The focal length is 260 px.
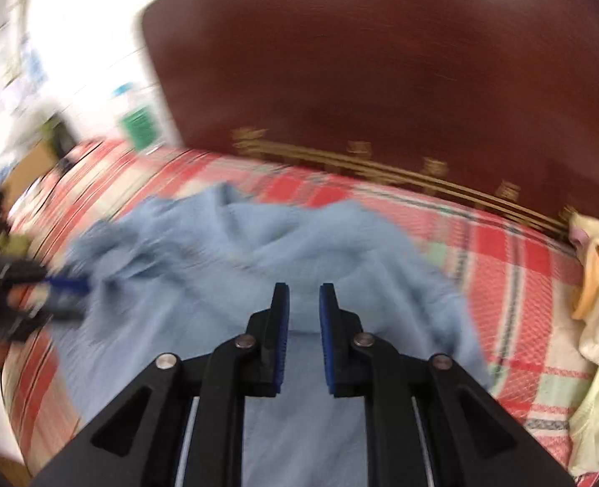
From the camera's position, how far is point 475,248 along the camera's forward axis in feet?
0.56

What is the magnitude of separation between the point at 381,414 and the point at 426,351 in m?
0.09

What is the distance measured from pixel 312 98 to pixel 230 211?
0.12m

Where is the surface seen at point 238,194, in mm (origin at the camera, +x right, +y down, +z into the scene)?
(-59, -47, 242)

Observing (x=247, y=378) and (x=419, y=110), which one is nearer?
(x=247, y=378)

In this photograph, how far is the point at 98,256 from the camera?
19.4 centimetres

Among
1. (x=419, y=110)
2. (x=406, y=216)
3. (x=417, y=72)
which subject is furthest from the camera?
(x=406, y=216)

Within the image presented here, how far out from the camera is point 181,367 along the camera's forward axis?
0.223 feet

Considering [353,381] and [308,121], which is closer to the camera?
[353,381]

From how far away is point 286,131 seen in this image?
25.0cm

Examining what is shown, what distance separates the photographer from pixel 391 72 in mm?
150

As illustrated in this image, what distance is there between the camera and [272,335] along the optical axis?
3.32 inches

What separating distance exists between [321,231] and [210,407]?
13.9cm

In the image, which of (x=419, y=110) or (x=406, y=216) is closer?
(x=419, y=110)

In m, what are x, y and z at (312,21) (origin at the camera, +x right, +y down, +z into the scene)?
(0.009, -0.171, 0.144)

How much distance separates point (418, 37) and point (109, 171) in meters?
0.56

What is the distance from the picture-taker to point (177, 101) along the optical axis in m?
0.30

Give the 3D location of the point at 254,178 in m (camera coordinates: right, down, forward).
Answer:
(-0.050, -0.071, 0.277)

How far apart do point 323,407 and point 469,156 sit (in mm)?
205

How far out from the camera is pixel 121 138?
1.737 ft

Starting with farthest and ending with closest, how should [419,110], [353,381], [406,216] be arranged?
[406,216], [419,110], [353,381]

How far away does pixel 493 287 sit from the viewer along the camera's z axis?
0.15m

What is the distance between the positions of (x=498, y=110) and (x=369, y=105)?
0.10 metres
